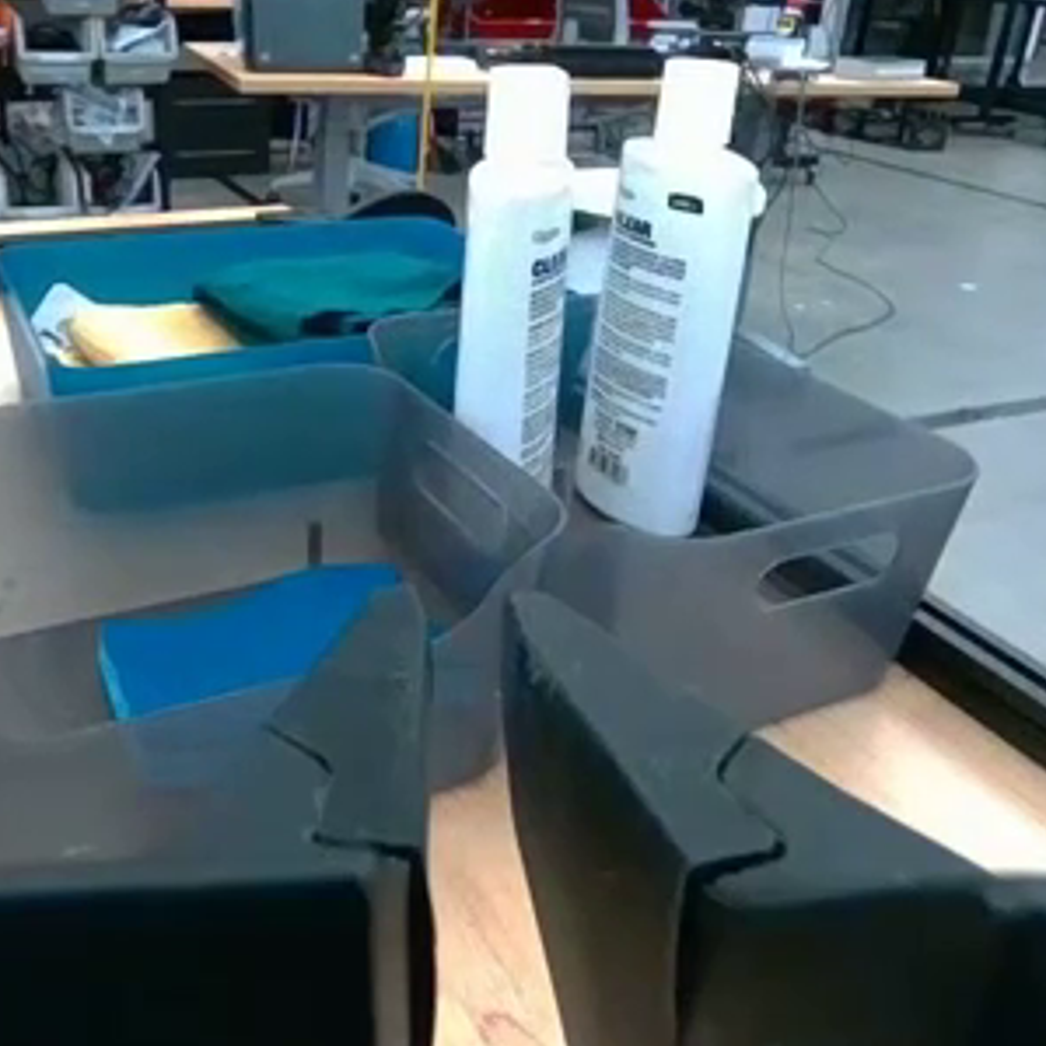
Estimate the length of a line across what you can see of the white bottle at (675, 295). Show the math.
Real size ≈ 5.2 cm
Endpoints: (602, 284), (740, 305)
Size in the image = √((740 - 602)² + (305 - 284)²) = 140 px
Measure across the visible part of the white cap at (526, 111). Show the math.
Real size ≈ 3.1 cm
Endpoints: (526, 64), (526, 159)
Size in the image = 159 - 64 = 95 px
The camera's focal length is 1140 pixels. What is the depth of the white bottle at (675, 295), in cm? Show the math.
Distance from the camera = focal length · real size / size in the image = 1140 · 5.2 / 140 = 42.3 cm
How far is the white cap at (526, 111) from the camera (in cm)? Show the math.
Distance from the camera = focal length · real size / size in the image = 1140 · 3.1 / 95 = 37.2 cm
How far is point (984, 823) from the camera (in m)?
0.321
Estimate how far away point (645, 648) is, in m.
0.325
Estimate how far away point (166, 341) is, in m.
0.549
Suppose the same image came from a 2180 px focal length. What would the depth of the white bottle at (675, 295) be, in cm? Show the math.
Distance from the camera = focal length · real size / size in the image = 2180 · 5.2 / 140 = 81.0 cm
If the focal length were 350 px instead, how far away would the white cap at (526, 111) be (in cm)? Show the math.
Distance from the camera = focal length · real size / size in the image = 350 · 3.1 / 95 = 11.4 cm
